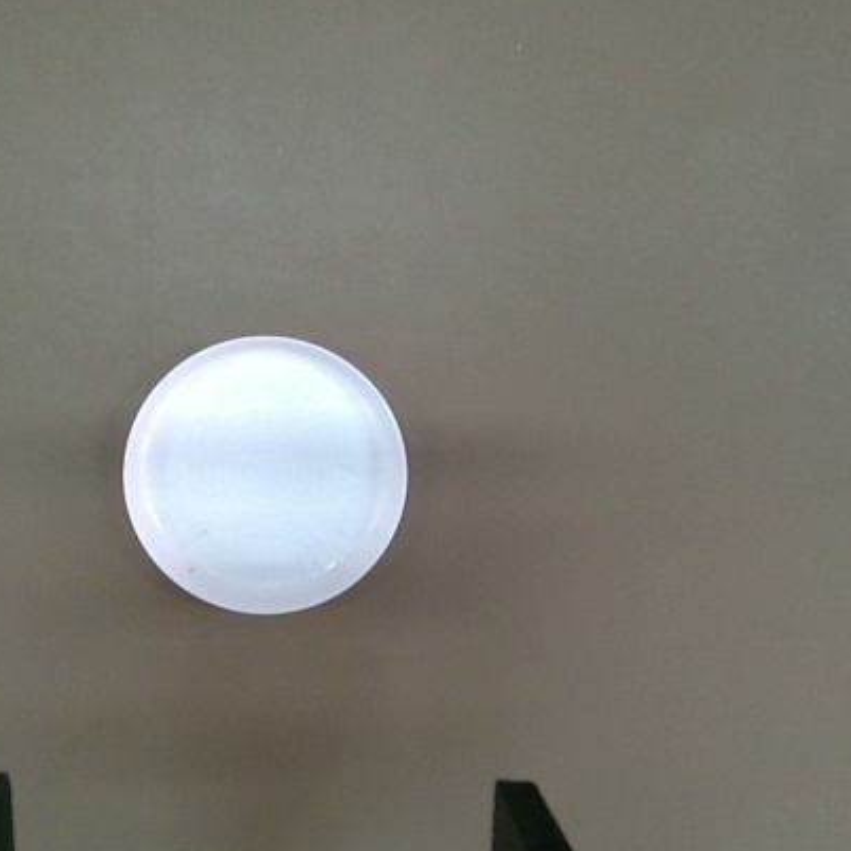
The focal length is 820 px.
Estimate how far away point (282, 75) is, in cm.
49.6
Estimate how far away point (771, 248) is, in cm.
53.5
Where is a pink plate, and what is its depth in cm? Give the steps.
Location: (265, 473)
Edge pixels: (123, 476), (407, 476)
Apparent size = 407 - 123 = 284 px
True size ~ 18.5 cm
Distance = focal length * true size / apparent size = 820 * 18.5 / 284 = 53.4 cm
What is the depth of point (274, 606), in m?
0.557
